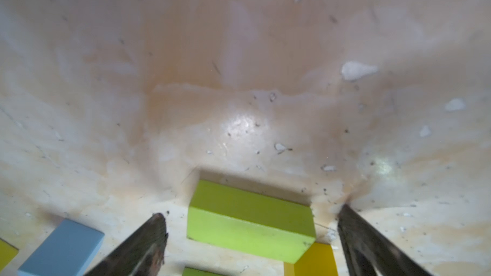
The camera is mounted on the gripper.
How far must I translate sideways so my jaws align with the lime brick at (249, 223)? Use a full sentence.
The side offset from the fingertips to the lime brick at (249, 223) works out to 0.002 m to the left.
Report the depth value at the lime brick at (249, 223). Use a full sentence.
The lime brick at (249, 223) sits 0.082 m from the camera.
